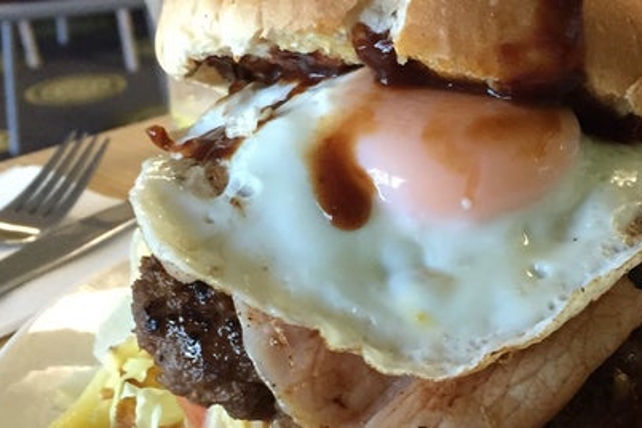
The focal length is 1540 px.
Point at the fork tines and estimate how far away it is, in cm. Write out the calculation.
Location: (61, 181)
Edge pixels: (27, 213), (96, 136)
Span in the image = √((96 - 27)² + (213 - 136)²) = 103 px
True span ≈ 3.3 cm
Distance = focal length · true span / span in the image = 1540 · 3.3 / 103 = 49.3 cm
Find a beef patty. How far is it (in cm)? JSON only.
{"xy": [238, 387], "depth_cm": 31.9}
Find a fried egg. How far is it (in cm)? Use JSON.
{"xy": [408, 216], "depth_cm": 30.5}
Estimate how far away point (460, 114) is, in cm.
30.9
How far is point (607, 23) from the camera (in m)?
0.319
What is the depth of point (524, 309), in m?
0.298
